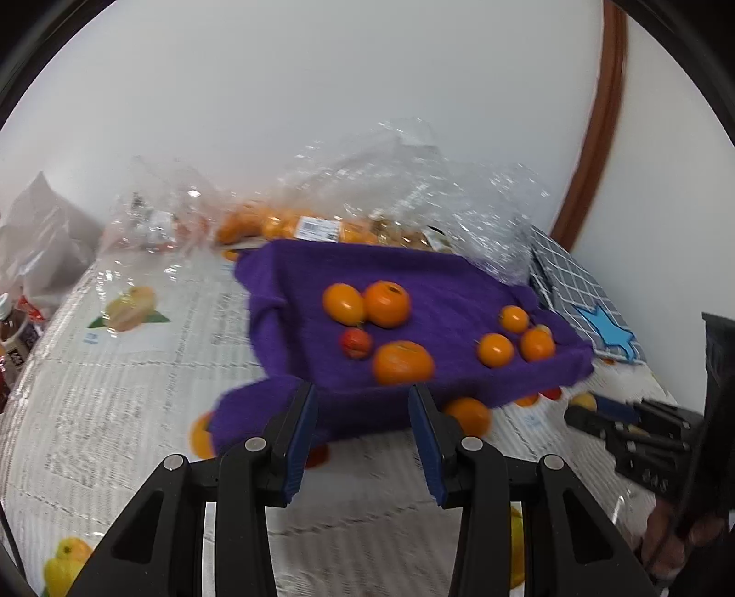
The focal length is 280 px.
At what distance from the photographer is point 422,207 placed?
39.9 cm

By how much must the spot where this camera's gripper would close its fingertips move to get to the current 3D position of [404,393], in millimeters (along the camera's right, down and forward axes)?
(24, 9, 28)

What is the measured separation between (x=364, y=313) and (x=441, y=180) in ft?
0.943

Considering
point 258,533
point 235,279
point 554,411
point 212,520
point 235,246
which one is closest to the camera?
point 258,533

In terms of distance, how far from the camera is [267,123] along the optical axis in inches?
13.23

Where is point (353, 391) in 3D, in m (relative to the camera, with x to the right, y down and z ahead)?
(-0.006, 0.039, 0.149)

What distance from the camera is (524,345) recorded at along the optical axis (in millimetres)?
259

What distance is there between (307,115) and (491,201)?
1.023 ft

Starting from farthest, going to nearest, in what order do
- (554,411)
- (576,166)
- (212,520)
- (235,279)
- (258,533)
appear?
(576,166) > (235,279) > (554,411) > (212,520) > (258,533)

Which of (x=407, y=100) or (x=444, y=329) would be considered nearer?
(x=444, y=329)

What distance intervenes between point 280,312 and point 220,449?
0.106 meters

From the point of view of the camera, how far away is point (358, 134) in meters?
0.388

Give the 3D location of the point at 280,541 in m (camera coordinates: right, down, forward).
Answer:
(-0.041, 0.109, 0.102)

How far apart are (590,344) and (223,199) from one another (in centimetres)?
49.4

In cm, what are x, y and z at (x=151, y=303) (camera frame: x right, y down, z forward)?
(-20.0, -1.4, 21.1)

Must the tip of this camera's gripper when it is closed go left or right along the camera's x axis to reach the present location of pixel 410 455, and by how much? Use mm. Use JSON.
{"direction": "right", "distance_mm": 30}

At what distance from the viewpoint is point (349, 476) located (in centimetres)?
14.2

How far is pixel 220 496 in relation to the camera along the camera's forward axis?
0.174 ft

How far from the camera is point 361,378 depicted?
0.660 feet

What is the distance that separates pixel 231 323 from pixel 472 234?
356 millimetres

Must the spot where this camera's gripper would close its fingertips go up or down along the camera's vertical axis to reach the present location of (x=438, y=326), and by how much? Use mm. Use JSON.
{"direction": "up", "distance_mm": 27}

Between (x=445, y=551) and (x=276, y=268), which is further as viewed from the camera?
(x=276, y=268)

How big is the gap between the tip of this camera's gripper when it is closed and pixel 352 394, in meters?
0.018

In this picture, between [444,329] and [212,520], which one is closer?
[212,520]

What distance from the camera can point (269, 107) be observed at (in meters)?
0.320

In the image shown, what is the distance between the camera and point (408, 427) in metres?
0.178

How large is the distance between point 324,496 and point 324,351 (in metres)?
0.112
